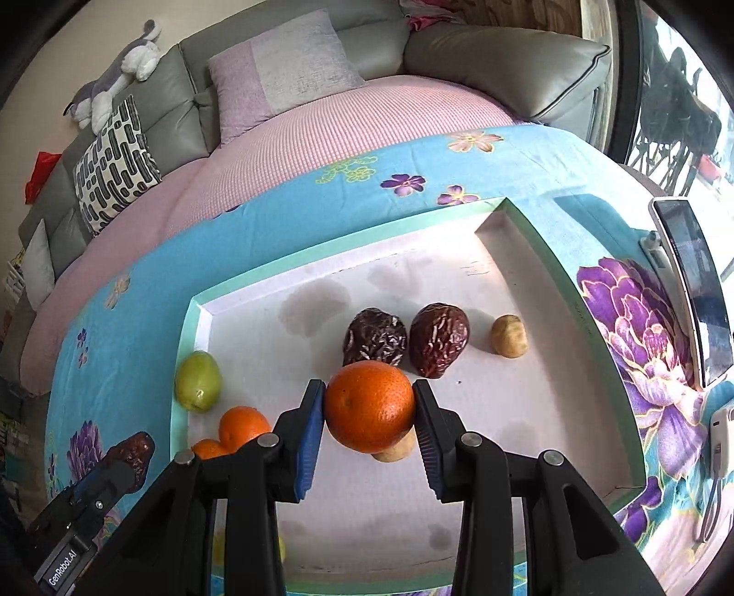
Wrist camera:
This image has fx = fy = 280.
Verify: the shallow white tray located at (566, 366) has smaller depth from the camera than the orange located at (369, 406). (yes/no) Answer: No.
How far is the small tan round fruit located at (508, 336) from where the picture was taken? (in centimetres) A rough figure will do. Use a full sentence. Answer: The small tan round fruit located at (508, 336) sits 15 centimetres from the camera.
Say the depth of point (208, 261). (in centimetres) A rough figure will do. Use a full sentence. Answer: Point (208, 261) lies at roughly 30 centimetres from the camera.
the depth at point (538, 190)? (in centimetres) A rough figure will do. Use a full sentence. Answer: The range from the camera to point (538, 190) is 23 centimetres.
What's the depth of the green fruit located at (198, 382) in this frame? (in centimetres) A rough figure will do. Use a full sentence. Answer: The z-distance from the camera to the green fruit located at (198, 382) is 17 centimetres.
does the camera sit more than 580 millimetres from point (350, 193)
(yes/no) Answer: No.
